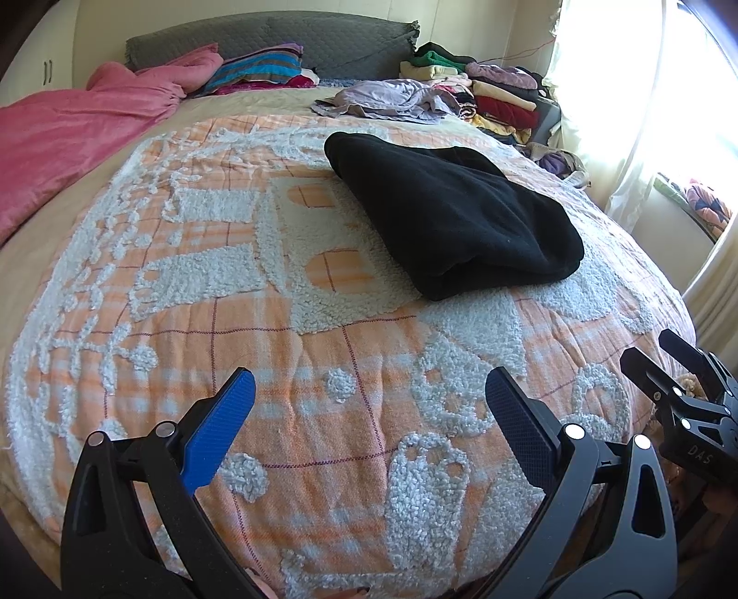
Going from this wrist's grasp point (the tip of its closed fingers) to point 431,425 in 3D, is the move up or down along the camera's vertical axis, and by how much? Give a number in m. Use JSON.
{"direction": "down", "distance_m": 0.034}

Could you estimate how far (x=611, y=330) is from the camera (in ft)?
0.666

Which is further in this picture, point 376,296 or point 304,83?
point 304,83

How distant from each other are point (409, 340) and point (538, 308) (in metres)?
0.121

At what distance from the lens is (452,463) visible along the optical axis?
124mm

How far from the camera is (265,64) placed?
3.736 ft

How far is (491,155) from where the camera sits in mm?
577

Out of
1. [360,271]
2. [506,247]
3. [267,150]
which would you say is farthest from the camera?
[267,150]

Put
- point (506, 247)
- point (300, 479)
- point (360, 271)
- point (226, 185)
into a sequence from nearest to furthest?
point (300, 479) < point (506, 247) < point (360, 271) < point (226, 185)

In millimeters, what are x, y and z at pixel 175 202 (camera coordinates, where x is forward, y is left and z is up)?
(246, 210, 100)

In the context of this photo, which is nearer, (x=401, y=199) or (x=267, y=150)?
(x=401, y=199)

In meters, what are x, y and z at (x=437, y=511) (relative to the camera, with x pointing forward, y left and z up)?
(0.107, -0.034, -0.108)

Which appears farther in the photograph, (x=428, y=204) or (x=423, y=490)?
(x=428, y=204)

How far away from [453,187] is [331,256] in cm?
10.8

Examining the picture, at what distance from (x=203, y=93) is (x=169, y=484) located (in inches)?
73.09

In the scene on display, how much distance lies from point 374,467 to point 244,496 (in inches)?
2.53

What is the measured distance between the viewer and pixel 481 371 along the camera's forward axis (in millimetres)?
158

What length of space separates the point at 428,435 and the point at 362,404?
39mm

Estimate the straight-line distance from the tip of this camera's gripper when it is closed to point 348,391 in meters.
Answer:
0.020

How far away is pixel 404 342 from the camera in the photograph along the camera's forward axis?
0.538 ft

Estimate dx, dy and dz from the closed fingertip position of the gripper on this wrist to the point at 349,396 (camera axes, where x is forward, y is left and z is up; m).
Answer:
(0.007, 0.009, -0.017)

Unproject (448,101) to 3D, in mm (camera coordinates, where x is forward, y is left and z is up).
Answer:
(788, -275, 665)

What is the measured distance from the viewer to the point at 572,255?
21.0 cm

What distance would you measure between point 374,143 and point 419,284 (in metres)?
0.173

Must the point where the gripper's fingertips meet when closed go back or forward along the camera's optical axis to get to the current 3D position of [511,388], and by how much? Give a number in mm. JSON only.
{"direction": "back", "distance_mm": 44}

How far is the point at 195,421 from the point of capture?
68 mm

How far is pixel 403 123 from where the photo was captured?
2.320ft
